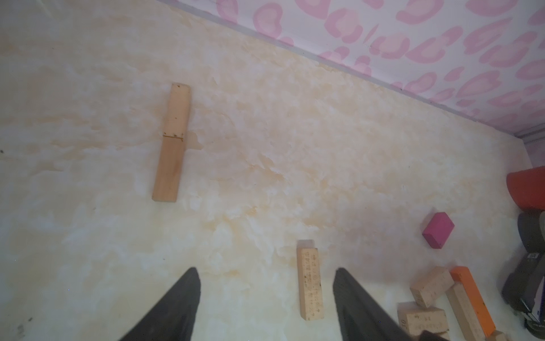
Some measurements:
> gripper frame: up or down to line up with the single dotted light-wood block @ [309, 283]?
down
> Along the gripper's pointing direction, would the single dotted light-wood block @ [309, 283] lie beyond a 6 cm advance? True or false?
true
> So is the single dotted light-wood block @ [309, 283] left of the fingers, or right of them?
right
